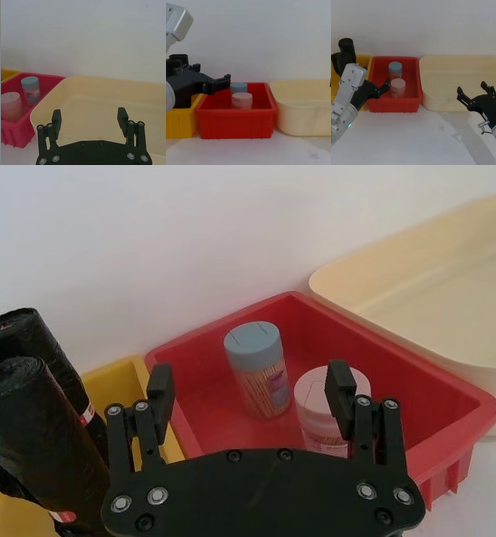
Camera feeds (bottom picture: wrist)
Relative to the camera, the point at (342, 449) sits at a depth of 24.0 centimeters.
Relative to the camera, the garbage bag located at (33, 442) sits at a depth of 18.3 centimeters.
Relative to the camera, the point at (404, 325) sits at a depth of 44.1 centimeters.
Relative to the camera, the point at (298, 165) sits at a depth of 37.2 centimeters.
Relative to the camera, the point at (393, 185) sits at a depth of 44.0 centimeters.
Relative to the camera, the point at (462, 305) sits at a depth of 45.0 centimeters.
